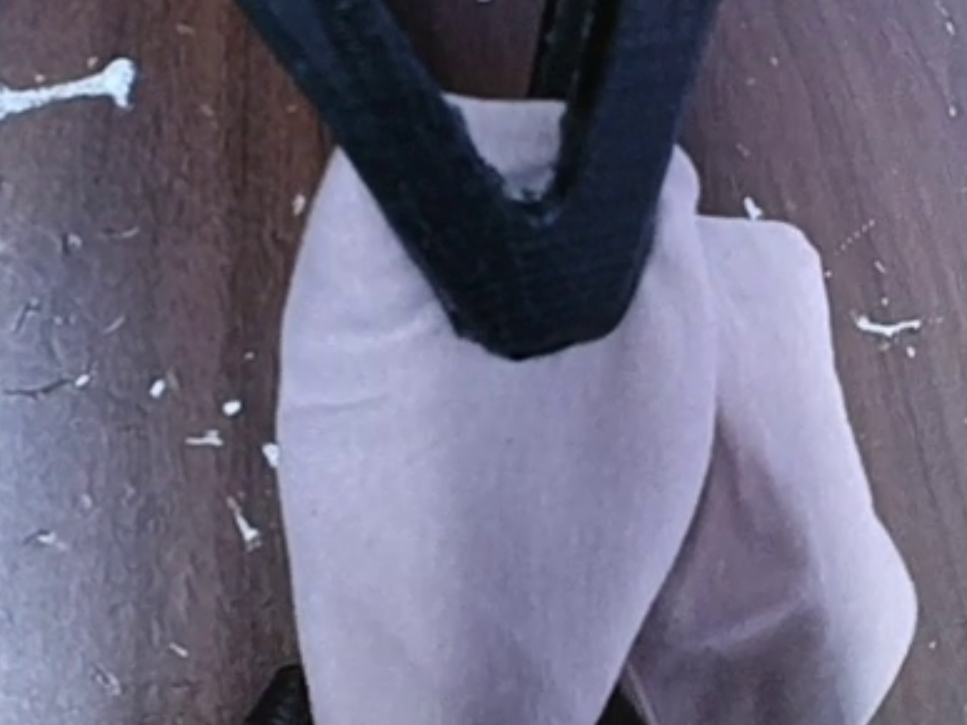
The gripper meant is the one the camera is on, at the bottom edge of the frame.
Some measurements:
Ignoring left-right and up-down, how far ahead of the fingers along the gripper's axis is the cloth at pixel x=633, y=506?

Approx. 0.2 inches

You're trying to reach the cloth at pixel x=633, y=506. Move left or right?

Right

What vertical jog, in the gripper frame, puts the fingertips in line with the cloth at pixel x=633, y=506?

Up by 1.1 inches

